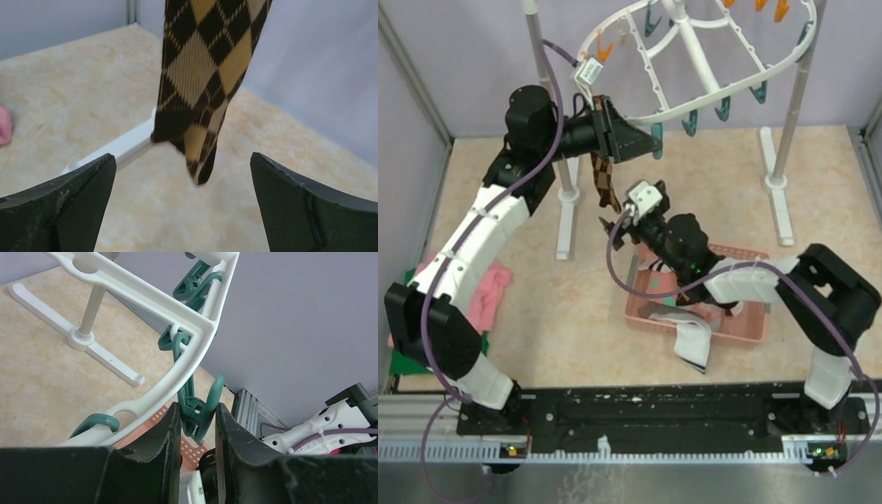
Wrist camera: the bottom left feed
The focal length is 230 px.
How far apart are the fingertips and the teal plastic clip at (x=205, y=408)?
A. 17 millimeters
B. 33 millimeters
A.
